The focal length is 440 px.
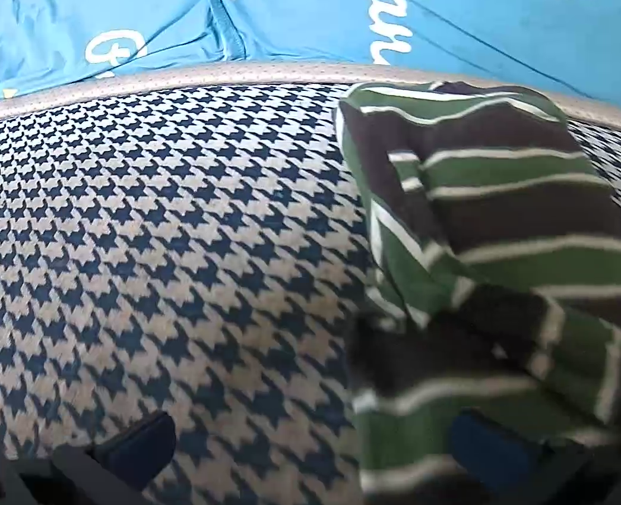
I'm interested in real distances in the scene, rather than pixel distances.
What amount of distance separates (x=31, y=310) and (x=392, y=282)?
0.627 feet

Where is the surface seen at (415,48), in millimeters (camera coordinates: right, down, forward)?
(97, -197, 382)

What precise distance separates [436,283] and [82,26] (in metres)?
0.467

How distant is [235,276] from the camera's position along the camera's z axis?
8.57 inches

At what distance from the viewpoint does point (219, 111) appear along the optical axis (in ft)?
1.124

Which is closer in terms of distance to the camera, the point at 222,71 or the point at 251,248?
the point at 251,248

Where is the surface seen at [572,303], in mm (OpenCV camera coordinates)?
(120, 20, 177)

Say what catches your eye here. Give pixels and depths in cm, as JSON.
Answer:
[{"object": "houndstooth cushion", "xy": [101, 271], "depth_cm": 22.6}, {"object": "bright blue printed sheet", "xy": [368, 3], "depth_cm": 36.7}]

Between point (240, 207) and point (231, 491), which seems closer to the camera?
point (231, 491)

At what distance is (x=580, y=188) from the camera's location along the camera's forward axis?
0.226 m

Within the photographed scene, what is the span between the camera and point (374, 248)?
0.217 metres

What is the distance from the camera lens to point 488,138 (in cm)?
25.4

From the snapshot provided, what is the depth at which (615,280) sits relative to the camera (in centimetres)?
18.9

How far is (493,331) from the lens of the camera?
165mm

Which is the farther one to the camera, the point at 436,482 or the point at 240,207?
the point at 240,207

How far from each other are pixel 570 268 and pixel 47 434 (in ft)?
0.830

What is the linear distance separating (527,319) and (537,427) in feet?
0.138

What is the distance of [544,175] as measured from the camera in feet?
0.761
